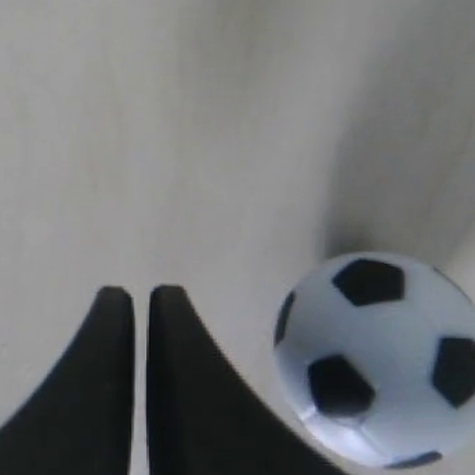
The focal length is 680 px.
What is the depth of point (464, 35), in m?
0.113
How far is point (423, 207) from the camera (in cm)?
12.5
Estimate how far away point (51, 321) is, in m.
0.148
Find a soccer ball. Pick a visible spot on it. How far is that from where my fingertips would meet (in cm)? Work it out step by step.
Where the fingertips would meet: pixel (141, 335), depth ≈ 12.0 cm
Soccer ball: pixel (381, 341), depth ≈ 10.2 cm
Forward = object depth − fingertip depth = 10.2 − 12.0 = -1.8 cm
Right of the fingertips ≈ 3.6 cm
Down from the fingertips ≈ -0.4 cm
Straight-line distance = √(forward² + right² + down²) = √((-1.8)² + 3.6² + (-0.4)²) = 4.0 cm
